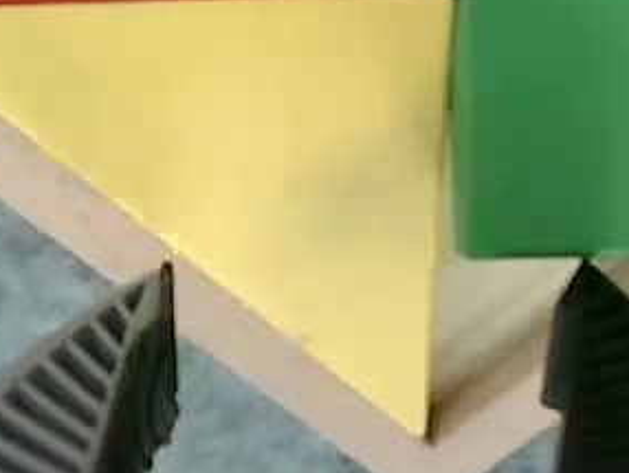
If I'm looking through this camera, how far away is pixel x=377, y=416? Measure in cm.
14.6
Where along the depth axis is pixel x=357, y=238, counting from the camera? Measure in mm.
131
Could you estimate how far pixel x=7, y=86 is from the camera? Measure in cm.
11.7
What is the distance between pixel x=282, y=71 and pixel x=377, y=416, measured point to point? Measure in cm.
5.5
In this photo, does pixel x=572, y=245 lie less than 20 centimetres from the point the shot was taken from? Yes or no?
Yes
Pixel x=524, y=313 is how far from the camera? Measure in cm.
13.9
